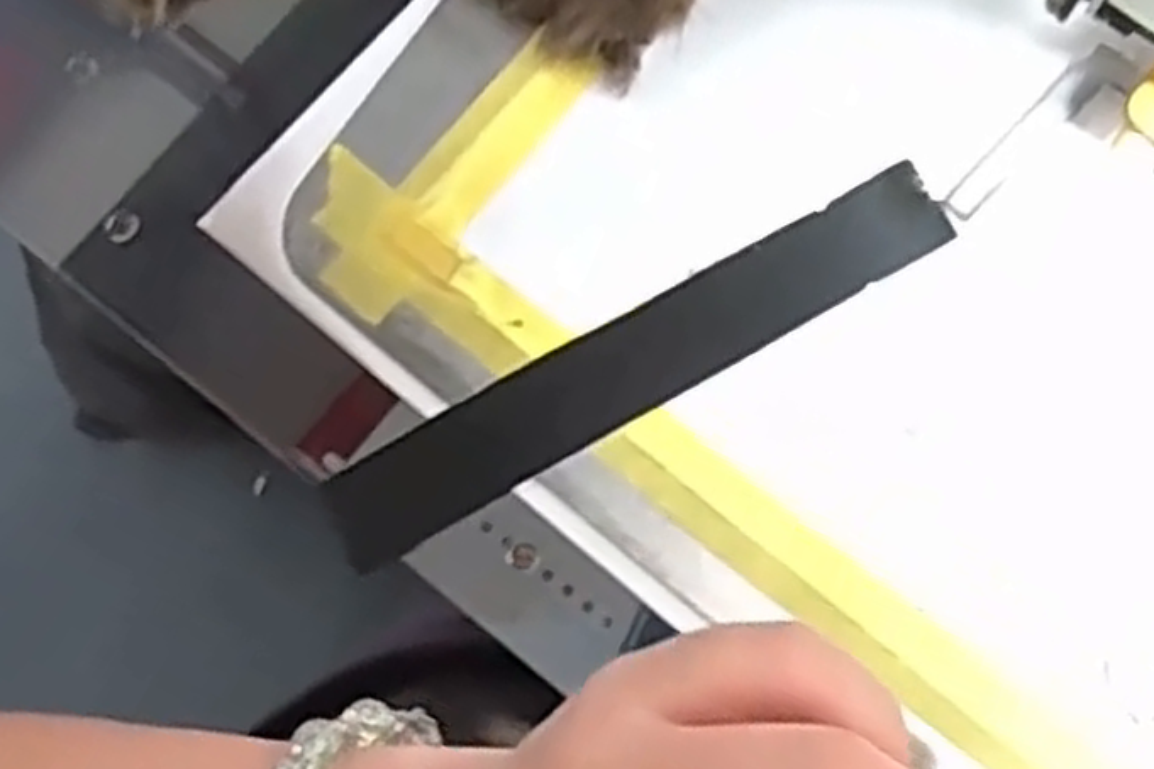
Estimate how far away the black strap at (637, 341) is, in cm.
36.6
